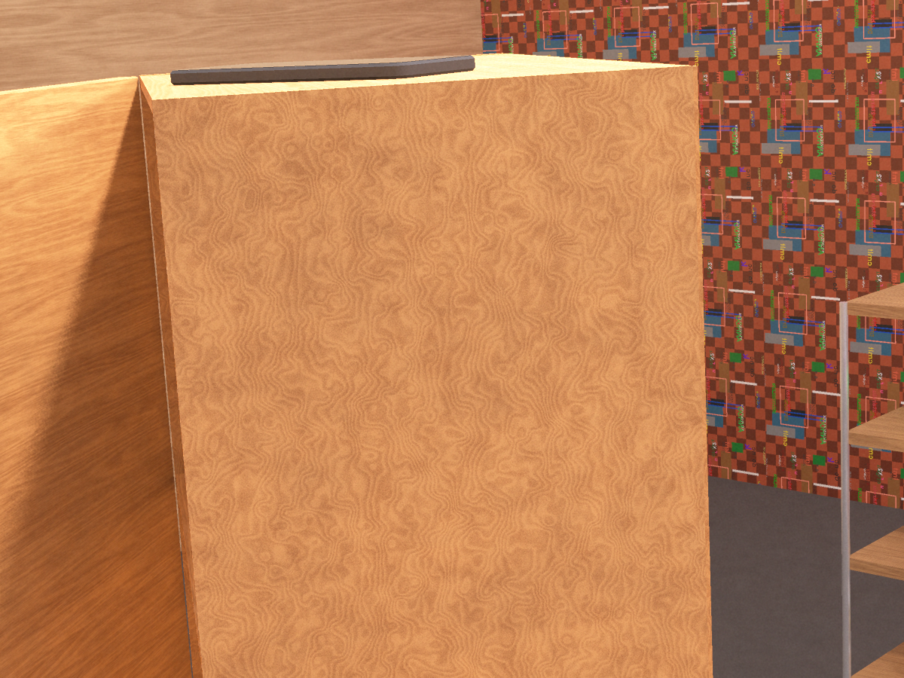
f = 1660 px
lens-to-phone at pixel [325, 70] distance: 85.6 centimetres
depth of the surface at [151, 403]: 114.4 centimetres
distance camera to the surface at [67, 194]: 102.7 centimetres
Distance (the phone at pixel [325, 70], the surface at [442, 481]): 22.2 centimetres
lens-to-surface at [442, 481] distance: 80.1 centimetres
